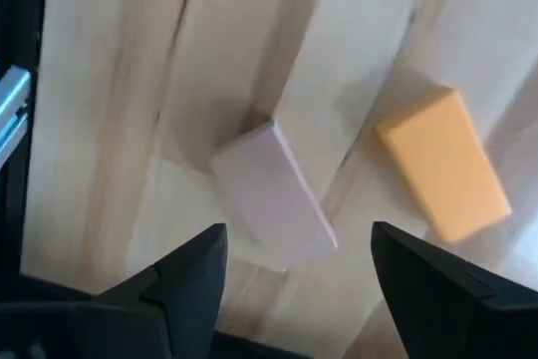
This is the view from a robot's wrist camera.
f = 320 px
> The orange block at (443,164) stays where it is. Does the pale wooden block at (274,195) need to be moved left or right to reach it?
right
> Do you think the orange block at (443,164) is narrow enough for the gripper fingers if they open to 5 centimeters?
yes
